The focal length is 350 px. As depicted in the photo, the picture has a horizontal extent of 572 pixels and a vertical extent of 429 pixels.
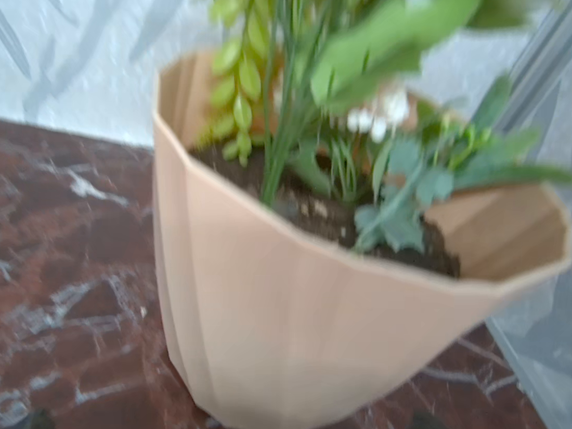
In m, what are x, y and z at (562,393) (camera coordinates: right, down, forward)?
(0.272, 0.169, 0.401)

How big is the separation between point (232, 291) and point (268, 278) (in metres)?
0.02

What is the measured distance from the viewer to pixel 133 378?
0.23 meters

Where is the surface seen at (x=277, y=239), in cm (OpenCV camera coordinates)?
(-0.3, 0.8, 11.0)

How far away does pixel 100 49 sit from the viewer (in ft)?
1.33

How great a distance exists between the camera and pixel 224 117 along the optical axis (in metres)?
0.22

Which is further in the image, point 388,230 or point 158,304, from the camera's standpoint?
point 158,304

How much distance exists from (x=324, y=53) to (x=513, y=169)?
0.352ft

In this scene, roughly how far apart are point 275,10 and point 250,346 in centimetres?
15.0

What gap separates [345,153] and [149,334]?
0.19 metres

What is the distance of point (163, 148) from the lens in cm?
13.2

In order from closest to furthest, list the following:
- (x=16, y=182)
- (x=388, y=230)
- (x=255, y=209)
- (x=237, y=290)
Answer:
(x=255, y=209) < (x=237, y=290) < (x=388, y=230) < (x=16, y=182)

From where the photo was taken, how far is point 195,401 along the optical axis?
234 mm

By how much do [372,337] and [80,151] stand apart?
40.5 cm

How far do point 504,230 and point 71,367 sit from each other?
27.9 centimetres

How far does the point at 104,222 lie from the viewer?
330 mm

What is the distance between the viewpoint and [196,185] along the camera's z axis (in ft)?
0.39

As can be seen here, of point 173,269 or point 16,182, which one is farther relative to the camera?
point 16,182

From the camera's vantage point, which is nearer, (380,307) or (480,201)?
(380,307)

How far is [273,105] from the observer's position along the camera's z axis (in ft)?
0.74

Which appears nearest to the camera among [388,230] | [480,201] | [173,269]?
[173,269]

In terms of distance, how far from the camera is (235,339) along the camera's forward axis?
0.15 meters

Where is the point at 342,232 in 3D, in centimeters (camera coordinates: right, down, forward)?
(3.3, 1.1, 22.9)
